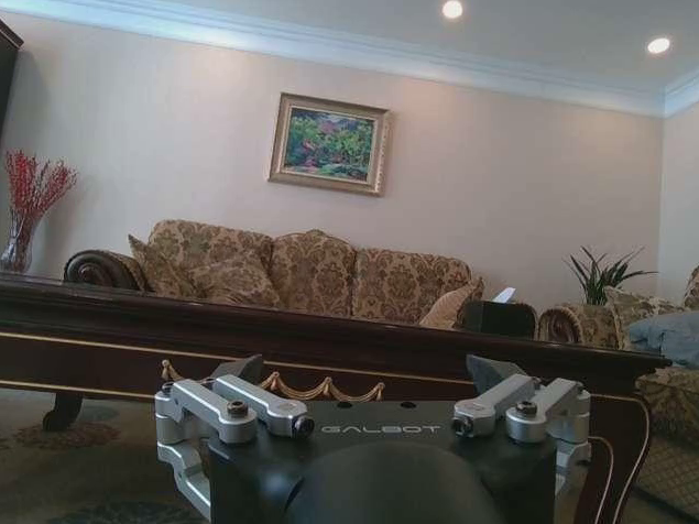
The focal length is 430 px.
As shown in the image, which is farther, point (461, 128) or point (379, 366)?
point (461, 128)

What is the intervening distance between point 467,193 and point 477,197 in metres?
0.079

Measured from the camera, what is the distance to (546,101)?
325.3cm

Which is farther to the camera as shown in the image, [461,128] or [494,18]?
[461,128]

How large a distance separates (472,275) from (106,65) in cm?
293.3

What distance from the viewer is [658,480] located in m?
1.357

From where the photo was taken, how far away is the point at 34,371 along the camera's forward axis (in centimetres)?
82.1

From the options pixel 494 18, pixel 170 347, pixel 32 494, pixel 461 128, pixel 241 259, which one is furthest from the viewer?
pixel 461 128

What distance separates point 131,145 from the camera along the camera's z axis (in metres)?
2.901

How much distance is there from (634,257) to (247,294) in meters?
2.808

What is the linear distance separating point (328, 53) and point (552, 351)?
2.847 m

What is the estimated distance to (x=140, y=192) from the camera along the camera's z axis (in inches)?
113.24

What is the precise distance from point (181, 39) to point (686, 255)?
3.836 meters

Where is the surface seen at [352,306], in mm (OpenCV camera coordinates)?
(18, 272, 2622)

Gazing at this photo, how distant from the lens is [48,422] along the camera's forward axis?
143.3 cm

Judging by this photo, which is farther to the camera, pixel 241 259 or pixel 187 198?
pixel 187 198

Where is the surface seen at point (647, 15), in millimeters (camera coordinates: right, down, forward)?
(1812, -1497, 2627)

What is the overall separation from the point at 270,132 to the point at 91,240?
1.393 metres

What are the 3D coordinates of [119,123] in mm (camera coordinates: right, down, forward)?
(-1574, -945, 2908)

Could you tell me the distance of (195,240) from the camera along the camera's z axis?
2.587m

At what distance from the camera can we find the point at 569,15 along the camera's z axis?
2.695m

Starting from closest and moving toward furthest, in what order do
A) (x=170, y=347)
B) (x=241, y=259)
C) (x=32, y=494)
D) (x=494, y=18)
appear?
(x=170, y=347), (x=32, y=494), (x=241, y=259), (x=494, y=18)

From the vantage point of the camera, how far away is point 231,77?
9.919ft
